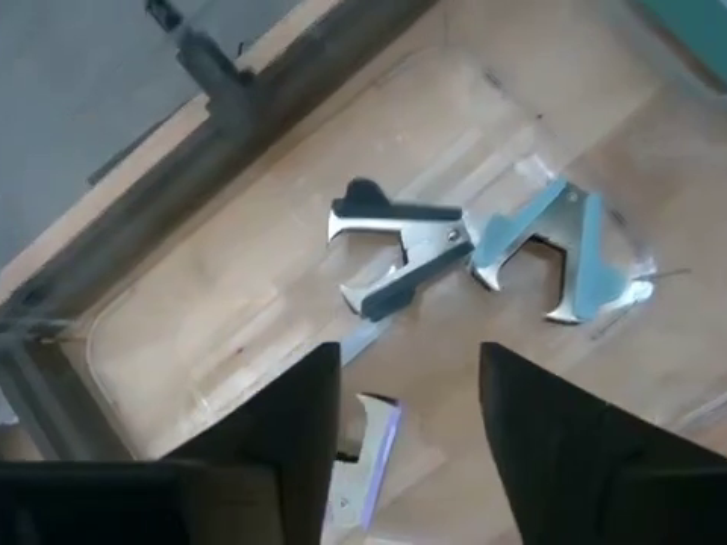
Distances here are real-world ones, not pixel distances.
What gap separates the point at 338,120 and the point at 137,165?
90mm

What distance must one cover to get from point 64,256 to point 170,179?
0.199ft

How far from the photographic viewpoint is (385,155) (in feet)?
0.700

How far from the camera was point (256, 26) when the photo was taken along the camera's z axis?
0.221 m

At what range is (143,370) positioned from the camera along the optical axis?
0.727 feet

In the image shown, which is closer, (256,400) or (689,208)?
(256,400)

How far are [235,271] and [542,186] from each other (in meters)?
0.136

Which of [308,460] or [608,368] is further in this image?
[608,368]

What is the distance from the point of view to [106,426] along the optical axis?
0.722ft

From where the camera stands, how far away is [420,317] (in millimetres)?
200

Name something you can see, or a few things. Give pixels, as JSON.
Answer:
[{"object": "clear tray", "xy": [230, 324]}]

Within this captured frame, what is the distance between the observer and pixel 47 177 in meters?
0.244

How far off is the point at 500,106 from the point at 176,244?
6.15 inches

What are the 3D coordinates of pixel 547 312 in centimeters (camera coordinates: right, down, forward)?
(7.1, 1.6, 18.8)

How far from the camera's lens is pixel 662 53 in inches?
7.77

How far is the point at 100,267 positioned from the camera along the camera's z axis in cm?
22.6

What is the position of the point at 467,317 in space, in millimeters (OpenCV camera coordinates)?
(42, 18, 196)

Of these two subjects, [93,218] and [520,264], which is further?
[93,218]
